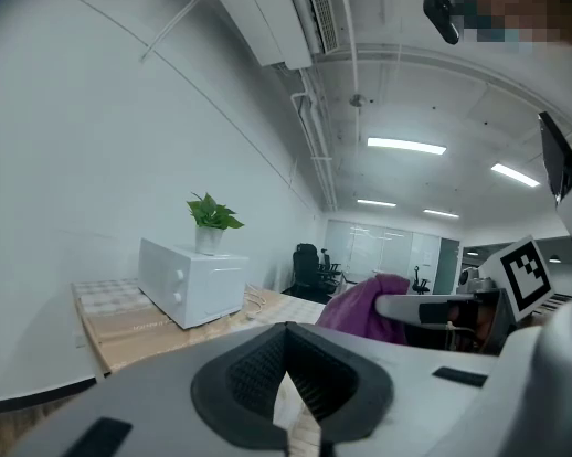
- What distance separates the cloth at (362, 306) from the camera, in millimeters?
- Looks like 161 mm.
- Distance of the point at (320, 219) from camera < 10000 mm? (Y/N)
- Y
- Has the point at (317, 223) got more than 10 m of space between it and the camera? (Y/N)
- N
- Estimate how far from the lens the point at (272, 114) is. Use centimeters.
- Its depth is about 211.9 cm.
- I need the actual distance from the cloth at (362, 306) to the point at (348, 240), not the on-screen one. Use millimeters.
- ~5921 mm
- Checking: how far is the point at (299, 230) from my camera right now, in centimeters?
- Depth: 391.2 cm.
